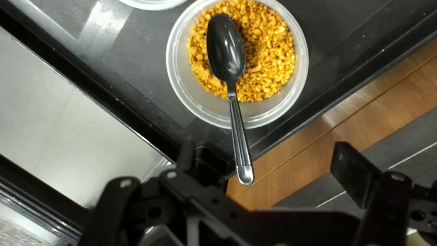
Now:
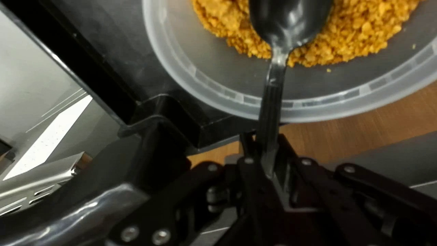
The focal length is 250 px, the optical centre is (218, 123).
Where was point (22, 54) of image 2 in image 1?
[119, 143]
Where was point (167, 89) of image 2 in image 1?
[202, 143]
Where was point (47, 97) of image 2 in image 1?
[138, 174]
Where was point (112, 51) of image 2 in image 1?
[170, 129]
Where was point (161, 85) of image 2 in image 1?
[198, 142]
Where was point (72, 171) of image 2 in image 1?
hidden
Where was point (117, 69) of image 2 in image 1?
[174, 138]
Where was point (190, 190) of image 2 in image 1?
on the gripper
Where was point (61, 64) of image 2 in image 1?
[146, 141]
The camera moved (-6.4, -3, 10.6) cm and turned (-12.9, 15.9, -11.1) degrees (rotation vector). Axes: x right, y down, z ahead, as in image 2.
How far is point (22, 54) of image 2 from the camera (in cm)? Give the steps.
Match in image 1: (119, 143)
Lens distortion: small
Without the rotation = (119, 143) rotated by (12.9, -15.9, 11.1) degrees = (27, 54)
Parallax in x = 27 - 22 = 5 px, too small to triangulate
Estimated depth ≈ 113.1 cm
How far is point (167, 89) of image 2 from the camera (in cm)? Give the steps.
Match in image 1: (202, 143)
Lens distortion: small
Without the rotation = (202, 143) rotated by (12.9, -15.9, 11.1) degrees = (131, 75)
Parallax in x = 131 - 167 = -36 px
Pixels from centre = 131 - 218 = -87 px
Depth = (focal length · move right - pixels from centre · move ahead) / parallax = (250 · (-6.4) - (-87) · 10.6) / (-36) = (-1600 - (-922.2)) / (-36) = -677.8 / (-36) = 18.8 cm
